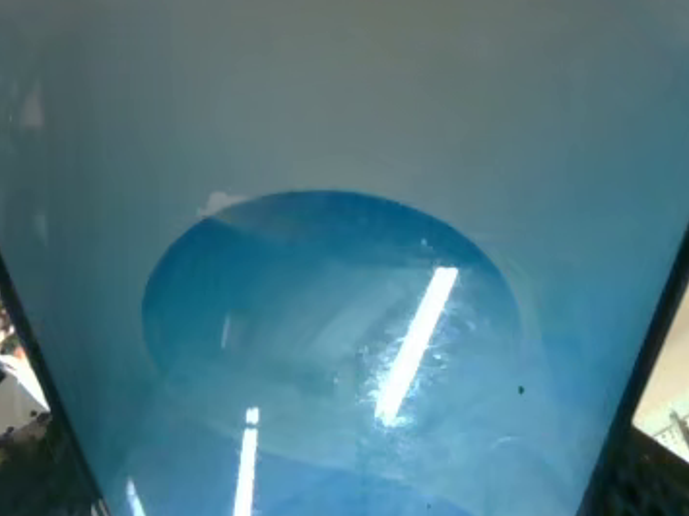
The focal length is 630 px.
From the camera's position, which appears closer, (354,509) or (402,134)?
(402,134)

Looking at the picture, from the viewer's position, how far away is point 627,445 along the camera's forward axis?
8.5cm

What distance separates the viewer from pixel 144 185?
0.068m

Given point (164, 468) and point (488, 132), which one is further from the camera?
point (164, 468)

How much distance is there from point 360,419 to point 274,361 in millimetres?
15

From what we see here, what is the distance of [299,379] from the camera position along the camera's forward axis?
8.2 centimetres

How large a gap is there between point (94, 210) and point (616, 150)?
0.182 feet

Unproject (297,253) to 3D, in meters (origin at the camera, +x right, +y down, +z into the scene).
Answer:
(-0.005, -0.001, 0.071)

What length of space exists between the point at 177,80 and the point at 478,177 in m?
0.032

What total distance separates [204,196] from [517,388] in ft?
0.150

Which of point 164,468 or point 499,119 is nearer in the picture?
point 499,119

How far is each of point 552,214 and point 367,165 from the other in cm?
2.0

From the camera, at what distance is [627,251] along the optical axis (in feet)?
0.224

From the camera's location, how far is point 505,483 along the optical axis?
9.2 cm

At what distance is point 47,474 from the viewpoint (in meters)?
0.081

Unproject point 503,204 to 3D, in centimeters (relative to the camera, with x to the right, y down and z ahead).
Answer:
(1.7, -0.6, 6.7)

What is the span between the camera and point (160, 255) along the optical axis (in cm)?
7.2

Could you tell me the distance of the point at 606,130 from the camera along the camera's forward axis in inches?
2.40

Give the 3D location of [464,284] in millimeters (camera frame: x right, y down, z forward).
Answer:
(14, 3, 73)

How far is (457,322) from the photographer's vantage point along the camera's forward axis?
2.98 inches

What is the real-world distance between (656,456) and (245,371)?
0.054 meters
